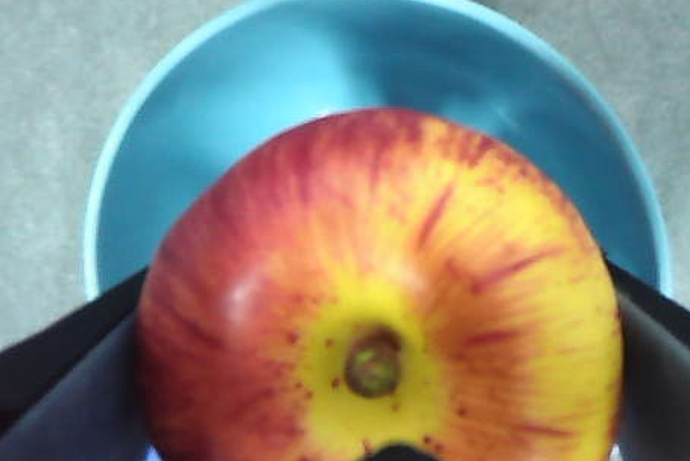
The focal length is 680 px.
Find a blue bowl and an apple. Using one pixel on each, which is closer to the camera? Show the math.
Blue bowl: pixel (304, 54), depth ≈ 17.1 cm
Apple: pixel (382, 282), depth ≈ 8.4 cm
Depths: 8.4 < 17.1
Closer to the camera: apple
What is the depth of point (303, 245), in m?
0.085
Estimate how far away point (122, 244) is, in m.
0.154
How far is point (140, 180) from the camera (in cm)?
15.6
